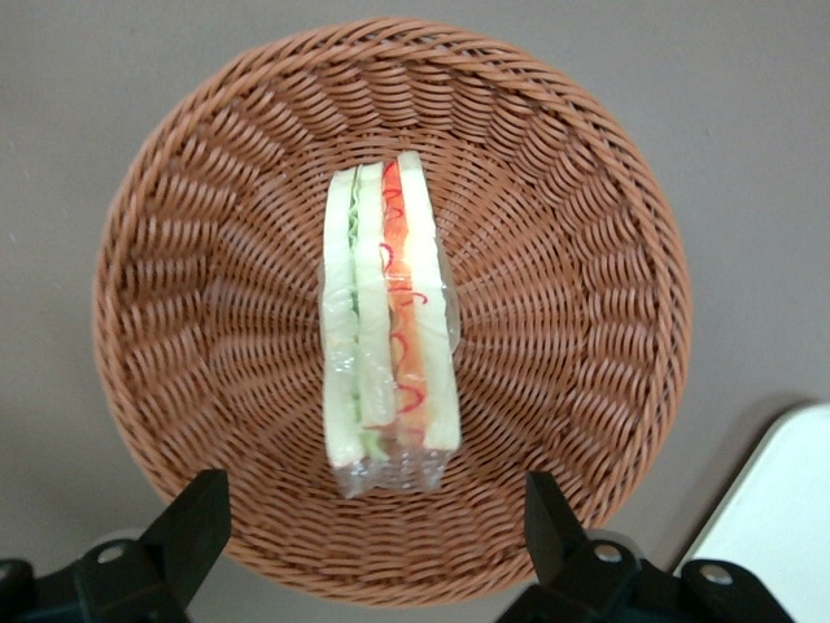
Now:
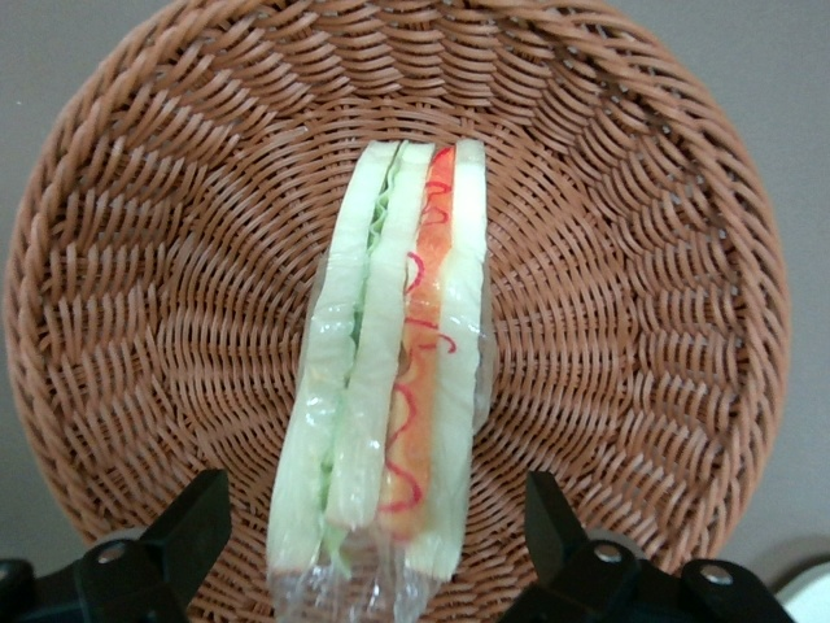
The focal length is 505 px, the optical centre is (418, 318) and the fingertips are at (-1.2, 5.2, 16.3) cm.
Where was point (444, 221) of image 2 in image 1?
[400, 215]
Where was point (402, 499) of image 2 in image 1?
[411, 403]
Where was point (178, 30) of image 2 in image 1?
[179, 130]
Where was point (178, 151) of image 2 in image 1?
[194, 216]
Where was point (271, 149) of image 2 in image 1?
[262, 197]
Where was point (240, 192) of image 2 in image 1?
[246, 236]
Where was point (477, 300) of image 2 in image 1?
[436, 264]
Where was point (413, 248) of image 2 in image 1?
[382, 240]
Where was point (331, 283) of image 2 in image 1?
[330, 278]
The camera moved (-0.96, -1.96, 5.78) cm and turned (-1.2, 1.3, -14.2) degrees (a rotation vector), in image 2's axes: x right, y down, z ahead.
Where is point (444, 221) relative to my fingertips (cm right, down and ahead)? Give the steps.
Same point in image 1: (400, 215)
Lens distortion: small
Corrected for the turn = (400, 215) rotated by (1.2, -1.3, 14.2) degrees = (416, 201)
Disparity in x = 416 - 444 = -28 px
Pixels from centre = 416 - 418 = -2 px
Depth = (focal length × move right - pixels from centre × move ahead) / disparity = (505 × (-0.96) - (-2) × 5.78) / (-28) = (-484.8 - (-11.56)) / (-28) = -473.24 / (-28) = 16.9 cm
Right of the camera = (x - centre x) × depth / focal length = (444 - 418) × 16.9 / 505 = 0.9 cm
Down from the camera = (y - centre y) × depth / focal length = (221 - 318) × 16.9 / 505 = -3.2 cm
From the fingertips = (right, down, depth) - fingertips = (0.9, -3.2, 16.9) - (-1.2, 5.2, 16.3) = (2.1, -8.4, 0.6) cm
Would the fingertips close on that exact spot? no
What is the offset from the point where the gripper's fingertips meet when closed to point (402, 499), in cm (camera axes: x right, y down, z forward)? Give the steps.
Same point in image 1: (411, 403)
Lens distortion: small
Corrected for the turn = (411, 403) rotated by (1.2, -1.3, 14.2) degrees = (380, 387)
Disparity in y = 387 - 499 = -112 px
Pixels from centre = 387 - 318 = 69 px
Depth = (focal length × move down - pixels from centre × move ahead) / disparity = (505 × (-1.96) - 69 × 5.78) / (-112) = (-989.8 - 398.82) / (-112) = -1388.62 / (-112) = 12.4 cm
Right of the camera = (x - centre x) × depth / focal length = (402 - 418) × 12.4 / 505 = -0.4 cm
Down from the camera = (y - centre y) × depth / focal length = (499 - 318) × 12.4 / 505 = 4.4 cm
From the fingertips = (right, down, depth) - fingertips = (-0.4, 4.4, 12.4) - (-1.2, 5.2, 16.3) = (0.8, -0.8, -3.9) cm
Would the fingertips close on that exact spot? maybe
